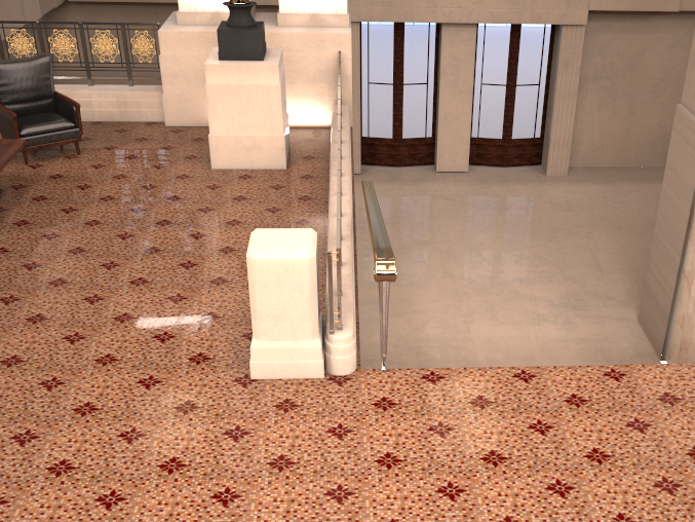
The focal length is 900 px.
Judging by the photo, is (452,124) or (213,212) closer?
(213,212)

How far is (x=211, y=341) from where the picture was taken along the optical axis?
5897 mm

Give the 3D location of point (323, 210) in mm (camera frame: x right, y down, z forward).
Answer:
(-196, -425, 7908)

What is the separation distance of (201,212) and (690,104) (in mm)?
6086

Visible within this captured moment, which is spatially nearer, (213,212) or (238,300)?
(238,300)

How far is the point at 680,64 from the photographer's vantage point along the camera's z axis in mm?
17071

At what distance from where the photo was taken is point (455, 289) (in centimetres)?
1313

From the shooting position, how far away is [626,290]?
514 inches

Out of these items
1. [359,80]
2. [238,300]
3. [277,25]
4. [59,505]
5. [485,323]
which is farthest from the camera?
[359,80]

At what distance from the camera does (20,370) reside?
5608 mm

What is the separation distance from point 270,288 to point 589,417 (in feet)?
6.49

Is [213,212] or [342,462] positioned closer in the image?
[342,462]

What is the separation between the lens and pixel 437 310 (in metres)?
12.5

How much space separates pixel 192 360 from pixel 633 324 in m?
8.08

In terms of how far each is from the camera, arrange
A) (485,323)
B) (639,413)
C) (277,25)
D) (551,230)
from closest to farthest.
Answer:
(639,413) < (277,25) < (485,323) < (551,230)

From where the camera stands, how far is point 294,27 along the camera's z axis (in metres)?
9.86

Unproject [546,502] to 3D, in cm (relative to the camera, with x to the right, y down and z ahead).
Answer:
(100, 121, 438)

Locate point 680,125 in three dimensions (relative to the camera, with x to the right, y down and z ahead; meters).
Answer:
(3.96, -1.61, 10.79)

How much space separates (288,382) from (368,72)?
40.6 feet

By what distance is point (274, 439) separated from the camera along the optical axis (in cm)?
492

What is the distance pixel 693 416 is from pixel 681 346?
6.05m

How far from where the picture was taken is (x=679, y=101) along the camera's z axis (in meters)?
17.4

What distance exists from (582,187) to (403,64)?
156 inches
